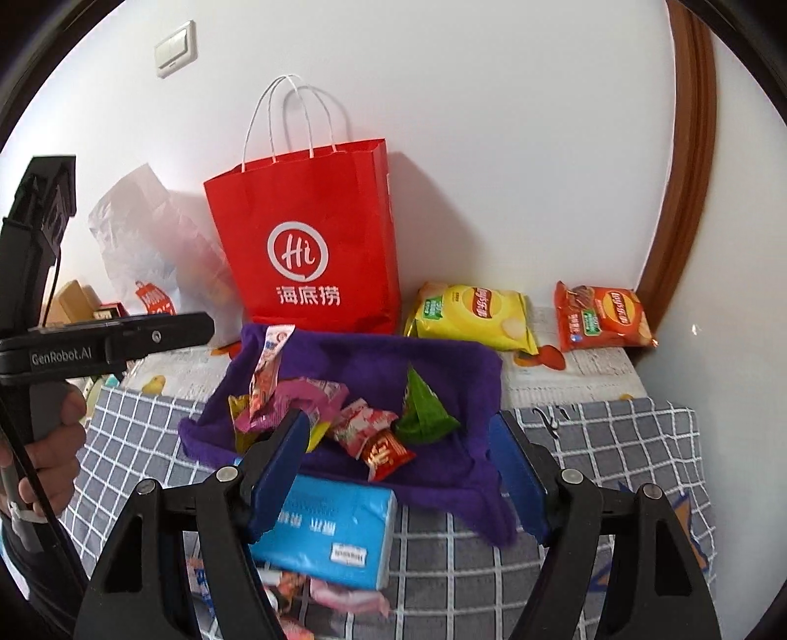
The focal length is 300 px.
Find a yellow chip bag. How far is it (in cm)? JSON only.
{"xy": [472, 315], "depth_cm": 42.0}
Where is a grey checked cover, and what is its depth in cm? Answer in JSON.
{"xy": [590, 443], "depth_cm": 28.5}
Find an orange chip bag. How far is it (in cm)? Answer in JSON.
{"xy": [603, 315], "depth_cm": 40.7}
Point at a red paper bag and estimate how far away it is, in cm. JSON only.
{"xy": [310, 246], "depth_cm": 34.5}
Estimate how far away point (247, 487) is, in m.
0.066
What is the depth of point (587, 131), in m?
0.290
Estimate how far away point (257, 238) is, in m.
0.342
